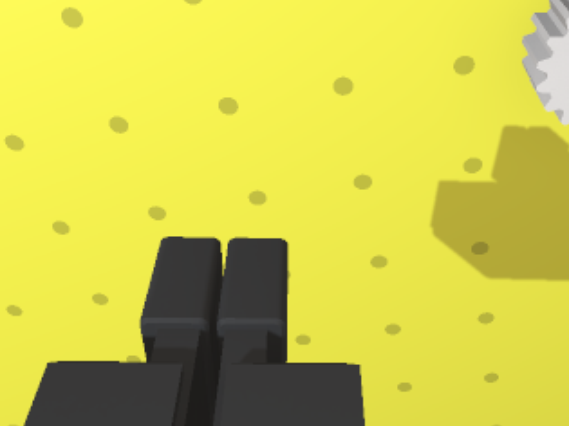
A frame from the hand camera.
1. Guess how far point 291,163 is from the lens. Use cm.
roughly 29.3 centimeters
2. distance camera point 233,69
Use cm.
roughly 26.6 centimeters
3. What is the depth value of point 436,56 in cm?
roughly 25.6 centimeters
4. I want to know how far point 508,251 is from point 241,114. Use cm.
roughly 14.6 centimeters
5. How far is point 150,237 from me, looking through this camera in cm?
roughly 32.5 centimeters
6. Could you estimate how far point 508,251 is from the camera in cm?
roughly 31.6 centimeters
